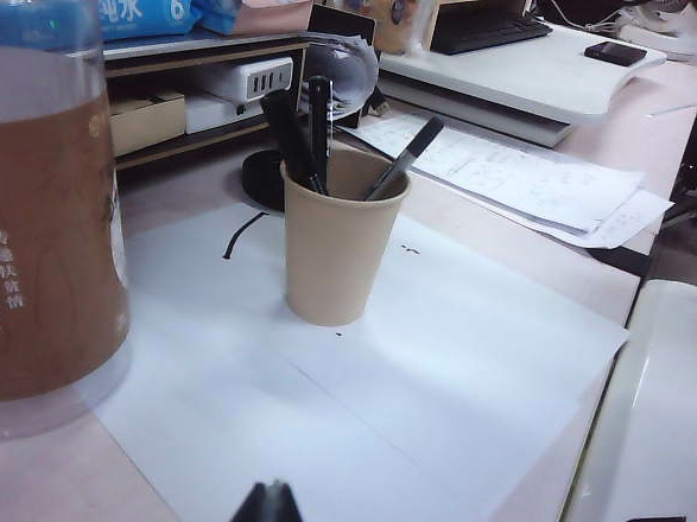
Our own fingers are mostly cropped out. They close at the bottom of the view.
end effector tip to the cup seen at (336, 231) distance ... 21.2 cm
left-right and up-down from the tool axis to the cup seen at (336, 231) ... right 1.2 cm / down 3.8 cm
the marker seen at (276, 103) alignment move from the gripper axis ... left 1.8 cm / up 2.9 cm
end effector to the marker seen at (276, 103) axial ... 21.1 cm
